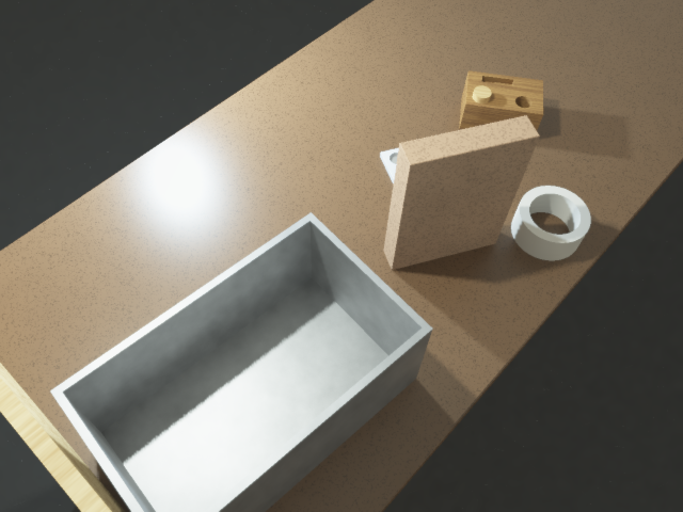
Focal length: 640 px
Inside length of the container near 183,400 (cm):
34.4 cm
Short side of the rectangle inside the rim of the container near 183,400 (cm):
19.8 cm
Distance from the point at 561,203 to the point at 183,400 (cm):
62.5 cm
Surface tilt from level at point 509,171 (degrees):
90°
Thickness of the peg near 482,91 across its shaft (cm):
2.9 cm
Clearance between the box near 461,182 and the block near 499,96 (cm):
19.2 cm
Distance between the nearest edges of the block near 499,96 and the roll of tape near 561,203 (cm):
13.7 cm
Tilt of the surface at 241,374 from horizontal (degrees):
0°
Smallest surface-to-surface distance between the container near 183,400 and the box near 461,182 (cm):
9.2 cm
